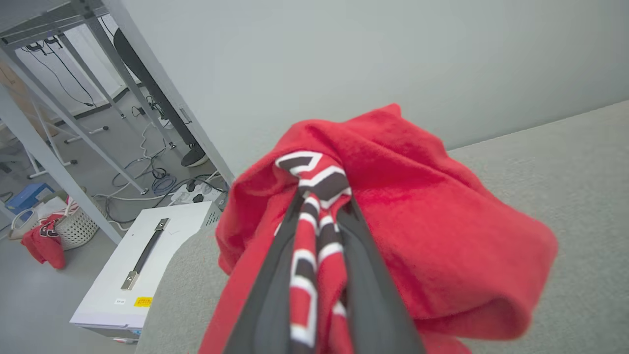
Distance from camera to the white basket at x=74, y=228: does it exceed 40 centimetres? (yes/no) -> yes
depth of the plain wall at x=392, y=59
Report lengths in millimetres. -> 439 millimetres
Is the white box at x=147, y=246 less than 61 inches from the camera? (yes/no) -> yes
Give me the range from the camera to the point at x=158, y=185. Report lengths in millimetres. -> 1138 millimetres
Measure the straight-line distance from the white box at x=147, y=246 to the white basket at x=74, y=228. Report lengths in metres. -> 0.575 metres
